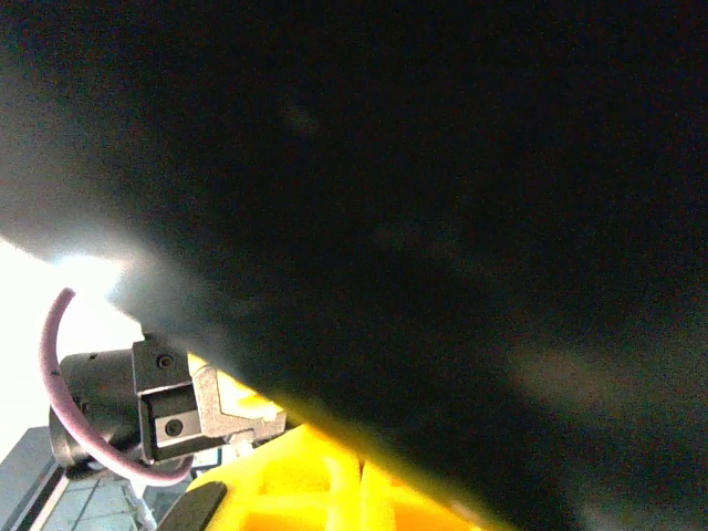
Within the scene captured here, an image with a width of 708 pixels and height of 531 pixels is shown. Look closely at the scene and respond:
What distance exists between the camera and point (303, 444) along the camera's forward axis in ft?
0.242

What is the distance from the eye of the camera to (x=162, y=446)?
0.486 feet

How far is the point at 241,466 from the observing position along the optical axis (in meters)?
0.068

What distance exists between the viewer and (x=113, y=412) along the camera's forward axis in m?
0.196

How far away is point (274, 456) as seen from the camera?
0.235 ft

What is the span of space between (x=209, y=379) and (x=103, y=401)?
0.406 feet

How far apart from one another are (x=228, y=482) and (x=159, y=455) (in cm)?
10.4

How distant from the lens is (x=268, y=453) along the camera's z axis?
0.236 feet

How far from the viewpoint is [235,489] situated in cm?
6.1

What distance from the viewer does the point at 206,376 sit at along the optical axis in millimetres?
108

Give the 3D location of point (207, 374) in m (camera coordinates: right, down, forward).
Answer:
(-0.037, 0.028, 0.108)

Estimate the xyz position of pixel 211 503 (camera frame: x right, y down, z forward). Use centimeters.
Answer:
(-1.9, 3.2, 5.8)

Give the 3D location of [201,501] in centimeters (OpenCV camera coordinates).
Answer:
(-2.1, 3.3, 5.9)

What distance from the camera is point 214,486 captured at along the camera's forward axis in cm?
6.2
